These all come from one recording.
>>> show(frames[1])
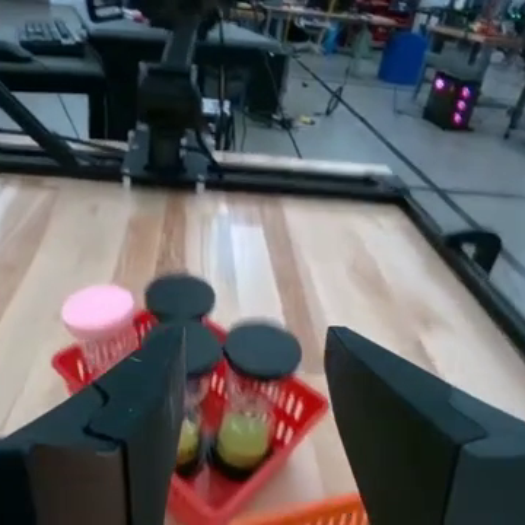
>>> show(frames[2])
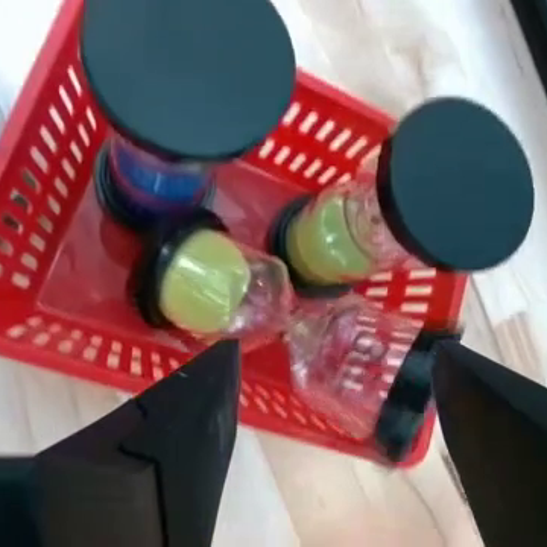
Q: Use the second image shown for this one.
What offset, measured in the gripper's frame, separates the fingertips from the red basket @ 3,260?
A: left 95 mm; up 9 mm; forward 41 mm
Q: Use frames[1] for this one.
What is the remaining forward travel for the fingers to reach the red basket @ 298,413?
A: 165 mm
